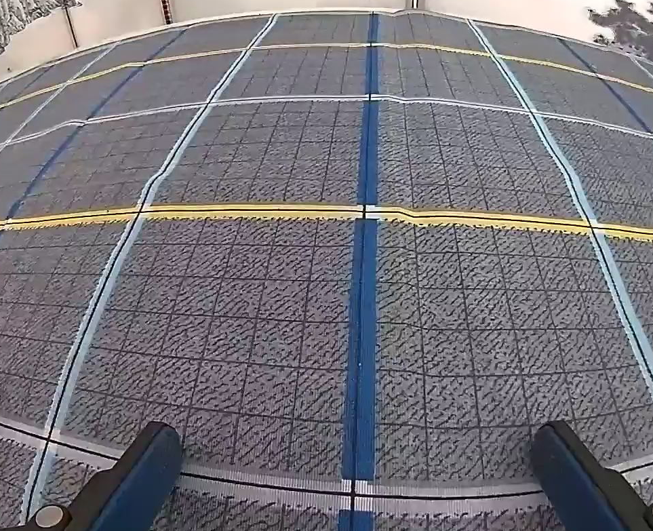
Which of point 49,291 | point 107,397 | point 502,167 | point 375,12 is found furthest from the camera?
point 375,12

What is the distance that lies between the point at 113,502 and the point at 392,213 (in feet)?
0.462

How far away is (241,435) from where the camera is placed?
0.364 ft

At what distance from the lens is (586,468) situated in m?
0.071

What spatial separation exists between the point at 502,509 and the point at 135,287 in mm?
147

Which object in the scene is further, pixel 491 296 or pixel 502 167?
pixel 502 167

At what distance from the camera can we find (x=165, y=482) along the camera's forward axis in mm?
92

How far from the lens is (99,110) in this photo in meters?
0.276

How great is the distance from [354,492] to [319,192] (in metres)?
0.123

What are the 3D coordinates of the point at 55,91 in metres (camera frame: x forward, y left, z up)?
(0.339, 0.283, 0.186)

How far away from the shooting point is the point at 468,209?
6.61 inches

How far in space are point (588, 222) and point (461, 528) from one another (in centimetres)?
14.2

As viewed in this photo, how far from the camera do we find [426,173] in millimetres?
185

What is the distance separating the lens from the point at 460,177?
0.183m

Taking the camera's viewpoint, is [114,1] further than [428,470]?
Yes

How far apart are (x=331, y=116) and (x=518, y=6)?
60.9cm

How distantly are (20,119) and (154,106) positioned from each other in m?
0.186

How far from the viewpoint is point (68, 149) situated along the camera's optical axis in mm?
238

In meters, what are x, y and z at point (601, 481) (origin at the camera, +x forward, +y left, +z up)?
(0.065, -0.057, -0.044)

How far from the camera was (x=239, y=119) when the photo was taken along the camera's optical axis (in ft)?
0.763

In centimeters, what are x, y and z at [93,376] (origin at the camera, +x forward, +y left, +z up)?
(12.6, 8.2, -3.7)

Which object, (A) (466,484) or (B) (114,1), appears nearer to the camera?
(A) (466,484)

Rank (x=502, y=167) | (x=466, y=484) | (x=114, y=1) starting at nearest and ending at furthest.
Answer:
(x=466, y=484) < (x=502, y=167) < (x=114, y=1)
